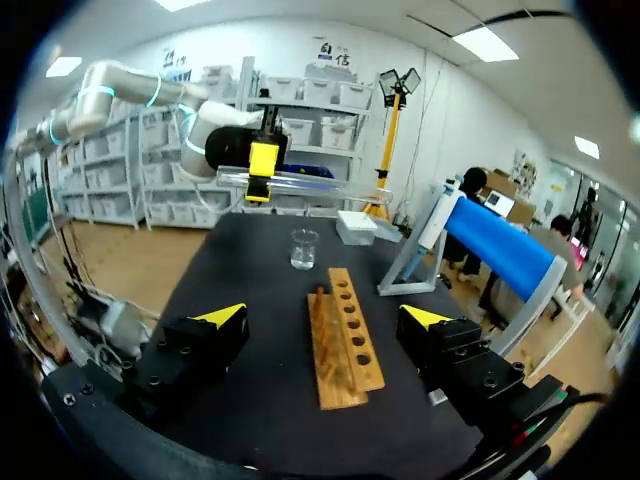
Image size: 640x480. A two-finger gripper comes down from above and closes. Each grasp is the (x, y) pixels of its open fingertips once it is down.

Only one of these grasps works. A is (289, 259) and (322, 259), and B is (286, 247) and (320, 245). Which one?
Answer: B

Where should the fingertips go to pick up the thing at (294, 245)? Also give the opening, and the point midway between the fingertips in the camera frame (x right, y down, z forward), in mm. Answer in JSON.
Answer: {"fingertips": [[286, 245], [321, 248]], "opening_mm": 85, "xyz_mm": [-50, 32, 516]}

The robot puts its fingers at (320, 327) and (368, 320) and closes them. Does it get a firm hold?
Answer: Yes

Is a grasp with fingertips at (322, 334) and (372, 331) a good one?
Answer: Yes

